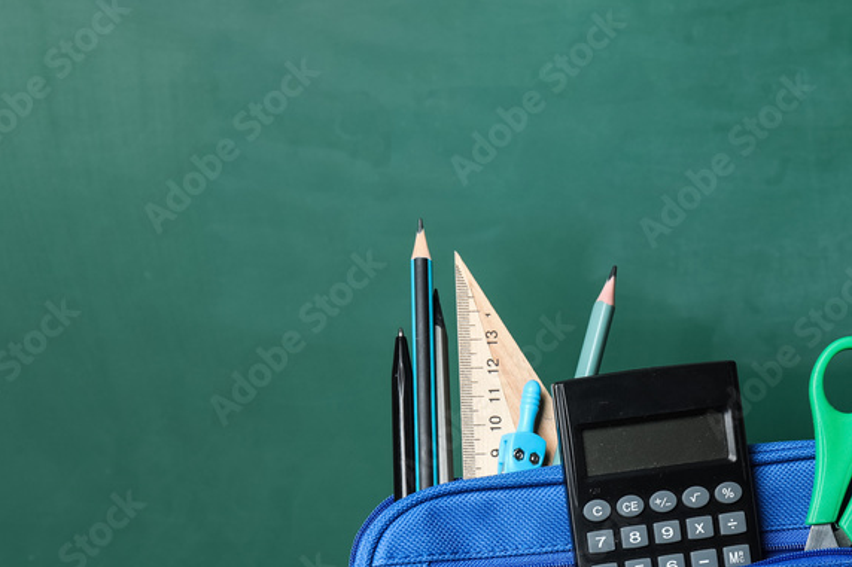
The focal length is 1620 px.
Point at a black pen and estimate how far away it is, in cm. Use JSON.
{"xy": [402, 421], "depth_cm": 56.8}
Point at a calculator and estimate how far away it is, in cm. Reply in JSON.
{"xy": [657, 472], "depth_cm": 53.9}
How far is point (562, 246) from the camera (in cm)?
70.7
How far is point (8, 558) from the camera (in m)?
0.723
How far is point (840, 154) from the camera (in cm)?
70.0
